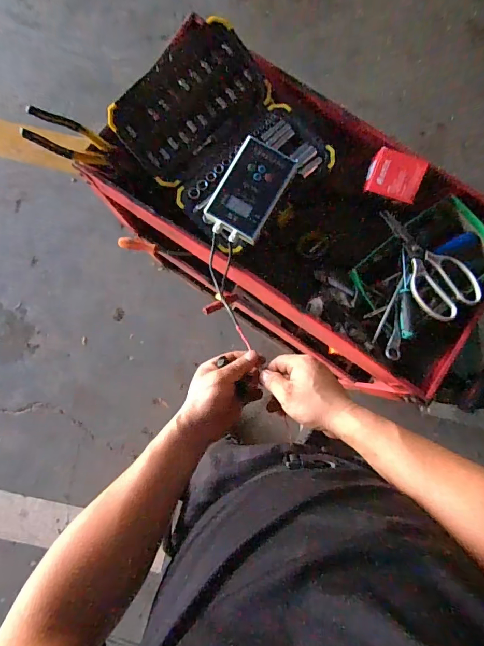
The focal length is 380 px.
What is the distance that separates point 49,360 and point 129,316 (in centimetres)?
32.0

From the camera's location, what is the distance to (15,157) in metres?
1.382

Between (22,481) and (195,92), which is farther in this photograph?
(22,481)

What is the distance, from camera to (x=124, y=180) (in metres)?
0.647

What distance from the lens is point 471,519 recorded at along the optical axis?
30.7 cm

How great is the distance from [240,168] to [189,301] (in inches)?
31.00

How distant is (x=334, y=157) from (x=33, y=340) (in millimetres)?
1178

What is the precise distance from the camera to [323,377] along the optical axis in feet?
1.421

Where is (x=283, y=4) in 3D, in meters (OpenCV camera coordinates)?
(0.152, -1.173, 1.389)

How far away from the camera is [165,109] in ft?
2.037

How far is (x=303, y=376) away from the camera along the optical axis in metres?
0.437

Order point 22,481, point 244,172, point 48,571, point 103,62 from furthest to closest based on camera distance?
1. point 103,62
2. point 22,481
3. point 244,172
4. point 48,571

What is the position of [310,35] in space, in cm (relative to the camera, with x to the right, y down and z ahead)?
(26.3, -110.1, 144.5)

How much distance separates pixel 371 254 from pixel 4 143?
1397 millimetres

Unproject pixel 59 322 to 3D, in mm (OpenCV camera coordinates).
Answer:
(-651, -3, 1345)

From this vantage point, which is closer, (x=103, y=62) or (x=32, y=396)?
(x=32, y=396)

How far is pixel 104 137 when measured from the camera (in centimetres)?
62.3

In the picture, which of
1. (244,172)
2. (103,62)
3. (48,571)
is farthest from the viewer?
(103,62)

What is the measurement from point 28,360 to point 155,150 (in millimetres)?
1012

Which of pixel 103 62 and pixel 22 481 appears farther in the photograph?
pixel 103 62

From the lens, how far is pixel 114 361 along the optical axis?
51.99 inches

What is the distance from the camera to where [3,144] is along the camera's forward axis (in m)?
1.359

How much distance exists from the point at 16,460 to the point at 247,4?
1.831 meters
